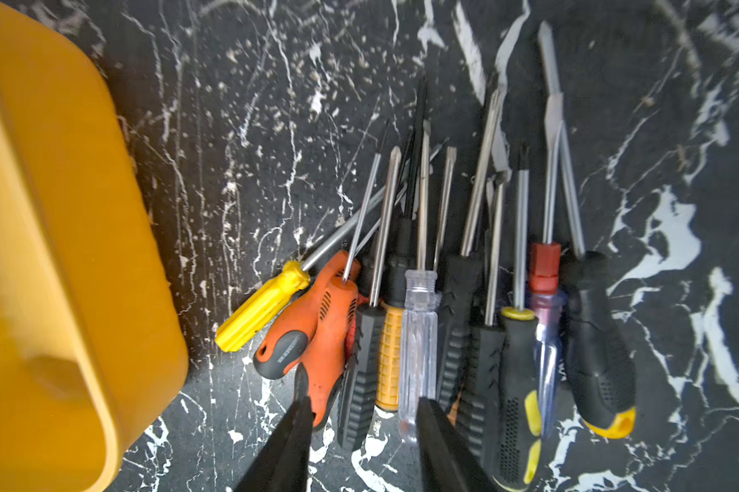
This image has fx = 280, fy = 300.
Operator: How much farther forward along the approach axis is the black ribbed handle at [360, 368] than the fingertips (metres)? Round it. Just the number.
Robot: 0.04
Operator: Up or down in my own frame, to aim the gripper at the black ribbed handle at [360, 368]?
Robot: down
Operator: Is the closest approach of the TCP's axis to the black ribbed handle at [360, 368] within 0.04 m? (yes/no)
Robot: Yes.
